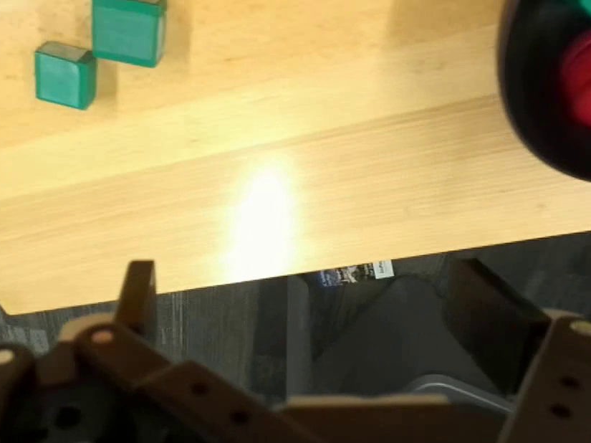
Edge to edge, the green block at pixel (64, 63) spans 4 centimetres.
